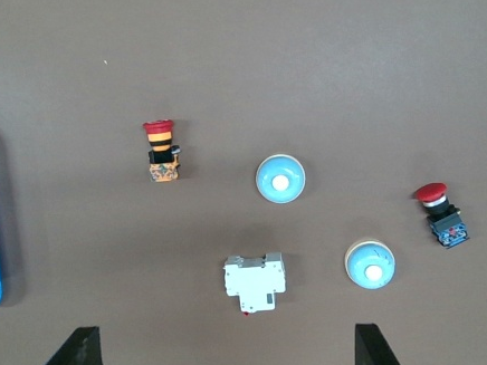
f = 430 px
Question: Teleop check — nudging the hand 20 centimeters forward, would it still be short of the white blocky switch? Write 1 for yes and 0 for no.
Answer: 1

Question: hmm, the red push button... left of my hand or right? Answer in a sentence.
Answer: To grasp the red push button, the jaws have to slide right.

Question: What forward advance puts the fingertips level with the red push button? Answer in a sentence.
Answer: For the fingertips to be even with the red push button, the arm must advance 37.0 centimeters.

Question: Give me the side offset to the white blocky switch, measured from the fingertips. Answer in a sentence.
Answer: To line the gripper up with the white blocky switch, it needs to move 1.4 centimeters right.

